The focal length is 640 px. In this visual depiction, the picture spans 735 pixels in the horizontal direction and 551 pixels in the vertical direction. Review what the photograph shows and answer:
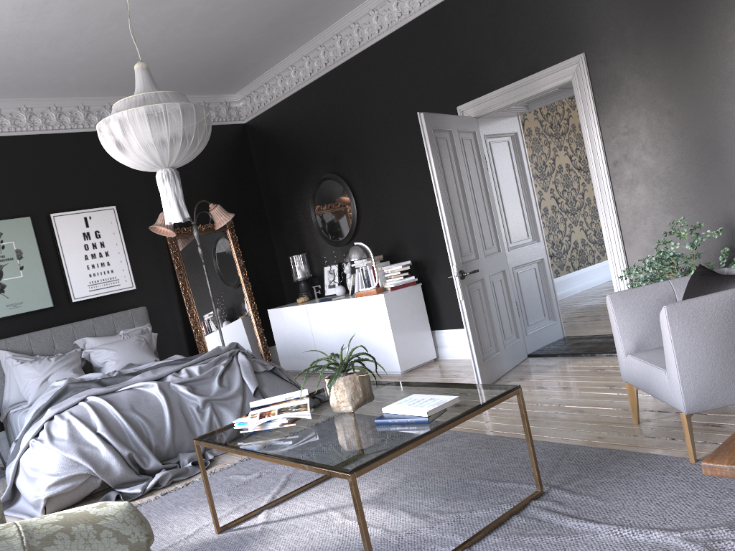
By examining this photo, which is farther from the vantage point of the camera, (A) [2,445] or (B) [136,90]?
(A) [2,445]

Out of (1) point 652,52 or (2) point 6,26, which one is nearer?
(1) point 652,52

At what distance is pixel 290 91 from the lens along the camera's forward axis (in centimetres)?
813

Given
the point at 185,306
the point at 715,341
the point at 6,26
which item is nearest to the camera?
the point at 715,341

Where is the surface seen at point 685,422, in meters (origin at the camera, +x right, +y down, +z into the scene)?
(1.55, 0.66, 3.10)

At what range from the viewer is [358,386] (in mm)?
3309

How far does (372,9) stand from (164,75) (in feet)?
8.65

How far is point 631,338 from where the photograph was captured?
3.70 metres

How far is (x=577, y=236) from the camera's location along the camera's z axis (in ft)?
32.9

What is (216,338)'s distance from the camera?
838cm

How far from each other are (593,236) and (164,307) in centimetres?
672

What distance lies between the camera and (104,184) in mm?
7824

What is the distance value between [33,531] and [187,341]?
23.6ft

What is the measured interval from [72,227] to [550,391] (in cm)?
573

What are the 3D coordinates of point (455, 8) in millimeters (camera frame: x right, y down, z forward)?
(827, -2634, 5984)

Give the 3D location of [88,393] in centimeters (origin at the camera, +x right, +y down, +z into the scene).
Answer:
(-234, 88, 534)

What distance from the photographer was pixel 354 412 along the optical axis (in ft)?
10.8

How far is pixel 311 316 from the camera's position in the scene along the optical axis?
25.3ft

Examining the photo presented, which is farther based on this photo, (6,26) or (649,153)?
(6,26)

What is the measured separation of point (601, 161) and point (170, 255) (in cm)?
545

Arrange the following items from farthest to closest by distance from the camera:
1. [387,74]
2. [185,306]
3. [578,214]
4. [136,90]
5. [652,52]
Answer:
[578,214]
[185,306]
[387,74]
[652,52]
[136,90]

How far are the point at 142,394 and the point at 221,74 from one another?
4446mm

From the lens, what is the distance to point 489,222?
5.96 m
